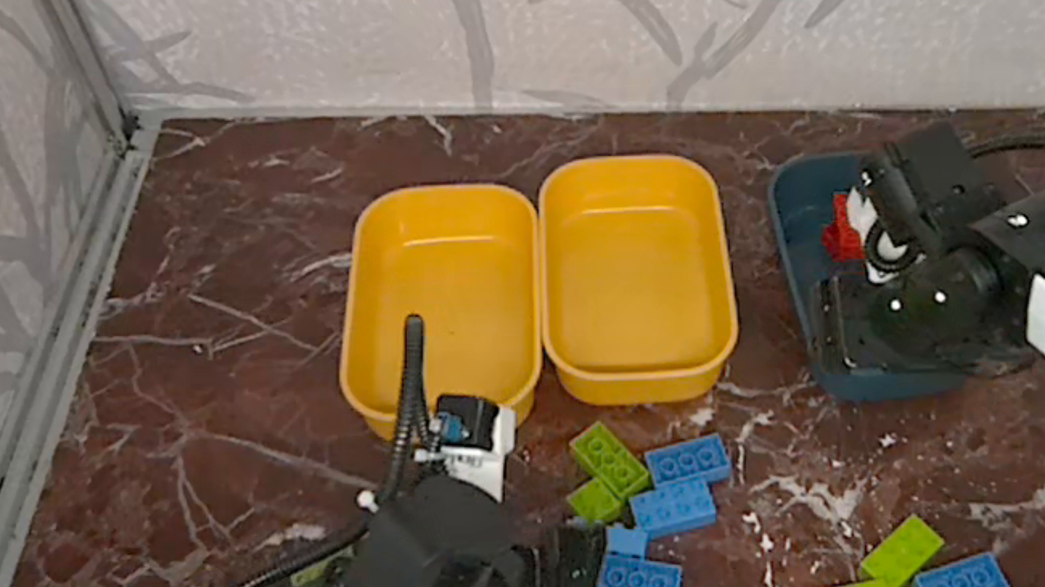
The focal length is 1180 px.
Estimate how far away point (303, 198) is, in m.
1.171
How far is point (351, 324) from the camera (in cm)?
99.9
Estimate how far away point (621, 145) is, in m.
1.214
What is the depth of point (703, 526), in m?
0.940
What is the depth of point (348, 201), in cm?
116.5
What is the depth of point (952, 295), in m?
0.650
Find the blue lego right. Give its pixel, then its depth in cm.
(958, 586), 89.4 cm
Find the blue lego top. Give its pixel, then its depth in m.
(692, 460), 0.956 m
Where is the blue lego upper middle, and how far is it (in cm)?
(669, 505), 93.9 cm
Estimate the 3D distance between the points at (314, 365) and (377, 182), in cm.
21.5
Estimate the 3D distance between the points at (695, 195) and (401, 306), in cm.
29.0
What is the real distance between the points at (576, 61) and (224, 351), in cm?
44.9
